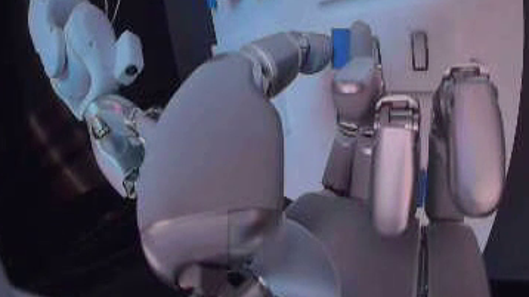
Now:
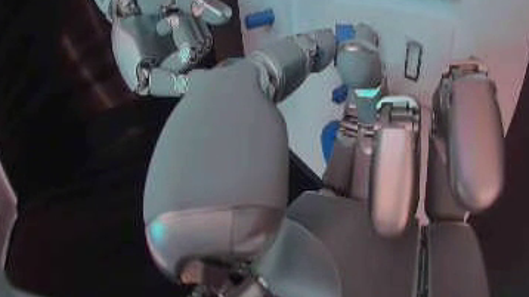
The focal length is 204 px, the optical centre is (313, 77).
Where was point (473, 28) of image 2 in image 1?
[467, 0]
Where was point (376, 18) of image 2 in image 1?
[370, 23]
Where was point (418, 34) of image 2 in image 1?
[415, 24]
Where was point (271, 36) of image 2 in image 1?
hidden
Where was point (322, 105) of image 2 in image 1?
[322, 137]
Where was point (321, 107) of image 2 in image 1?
[320, 140]
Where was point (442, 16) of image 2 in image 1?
out of view
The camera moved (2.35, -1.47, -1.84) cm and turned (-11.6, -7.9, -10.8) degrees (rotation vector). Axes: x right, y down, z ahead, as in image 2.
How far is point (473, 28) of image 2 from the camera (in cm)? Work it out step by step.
In image 1: (467, 0)
Lens distortion: too large to triangulate
Depth by eye ≈ 10.4 cm
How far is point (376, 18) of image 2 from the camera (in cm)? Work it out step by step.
In image 1: (370, 23)
Lens distortion: too large to triangulate
Depth by eye ≈ 15.6 cm
